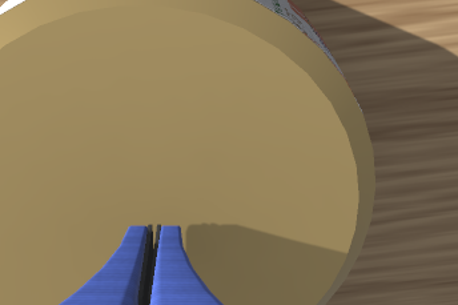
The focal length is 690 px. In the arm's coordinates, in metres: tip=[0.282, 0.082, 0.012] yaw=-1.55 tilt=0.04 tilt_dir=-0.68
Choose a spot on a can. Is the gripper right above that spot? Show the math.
Can: at (145, 139)
Going straight down, the gripper lands at: (158, 237)
Gap right in the image: about -0.001 m
Gap up in the image: about 0.020 m
Image right, in the arm's axes = (cos(yaw), sin(yaw)) = (cos(-1.55), sin(-1.55)) = (0.021, -1.000)
Image up, in the arm's axes = (-sin(yaw), cos(yaw)) = (1.000, 0.021)
Move = gap right * image right + gap up * image up = -0.001 * (0.021, -1.000) + 0.020 * (1.000, 0.021) = (0.020, 0.001) m
Target = tip + move = (0.282, 0.082) + (0.020, 0.001) = (0.302, 0.083) m
Length of the move = sqrt(0.020^2 + 0.001^2) = 0.02002 m
Lined up (within 0.02 m)? 0.02002 >= 0.02, so no
